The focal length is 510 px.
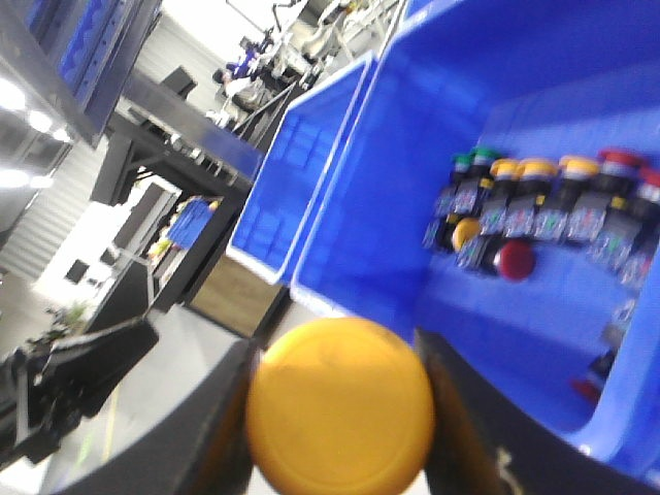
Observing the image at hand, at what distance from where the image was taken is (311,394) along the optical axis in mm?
100

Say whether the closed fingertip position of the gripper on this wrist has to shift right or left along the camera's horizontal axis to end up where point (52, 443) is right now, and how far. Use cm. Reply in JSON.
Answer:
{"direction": "left", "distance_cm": 18.3}

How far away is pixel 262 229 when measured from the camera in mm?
1001

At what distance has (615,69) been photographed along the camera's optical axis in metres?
0.479

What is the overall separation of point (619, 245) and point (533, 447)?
1.192 feet

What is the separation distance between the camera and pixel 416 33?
1.826 ft

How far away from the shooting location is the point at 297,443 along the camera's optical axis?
0.096 metres

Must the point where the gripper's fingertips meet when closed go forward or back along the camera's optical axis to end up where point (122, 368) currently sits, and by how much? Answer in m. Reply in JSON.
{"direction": "forward", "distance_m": 0.273}

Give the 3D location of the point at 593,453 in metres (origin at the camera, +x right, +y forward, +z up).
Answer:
(0.102, 0.196, -0.083)

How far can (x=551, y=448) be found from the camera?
0.070 meters

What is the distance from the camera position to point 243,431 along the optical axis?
0.320 ft

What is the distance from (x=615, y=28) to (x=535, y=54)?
0.283ft

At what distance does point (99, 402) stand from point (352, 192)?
0.337 meters

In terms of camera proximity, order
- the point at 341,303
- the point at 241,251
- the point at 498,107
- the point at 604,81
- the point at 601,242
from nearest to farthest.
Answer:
the point at 601,242 → the point at 604,81 → the point at 341,303 → the point at 498,107 → the point at 241,251

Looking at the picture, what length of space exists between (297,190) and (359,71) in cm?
35.9

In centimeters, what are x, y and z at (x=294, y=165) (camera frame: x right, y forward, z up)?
(-6.5, 101.5, 14.0)

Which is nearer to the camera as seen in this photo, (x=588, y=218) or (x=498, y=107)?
(x=588, y=218)

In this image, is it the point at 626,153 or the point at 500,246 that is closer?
the point at 626,153

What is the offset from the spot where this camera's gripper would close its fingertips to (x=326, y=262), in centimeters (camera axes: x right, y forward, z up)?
(-0.3, 46.6, 0.1)

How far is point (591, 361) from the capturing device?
394 millimetres

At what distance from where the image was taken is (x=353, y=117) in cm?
64.2

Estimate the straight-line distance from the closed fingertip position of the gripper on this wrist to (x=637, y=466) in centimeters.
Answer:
15.9

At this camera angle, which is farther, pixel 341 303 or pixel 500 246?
pixel 341 303

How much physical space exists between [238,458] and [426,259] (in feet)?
1.818

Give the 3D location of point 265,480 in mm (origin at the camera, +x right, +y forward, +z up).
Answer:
(-11, 96, -46)

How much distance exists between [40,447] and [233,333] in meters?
2.532

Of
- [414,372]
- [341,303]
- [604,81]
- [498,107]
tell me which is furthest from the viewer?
[498,107]
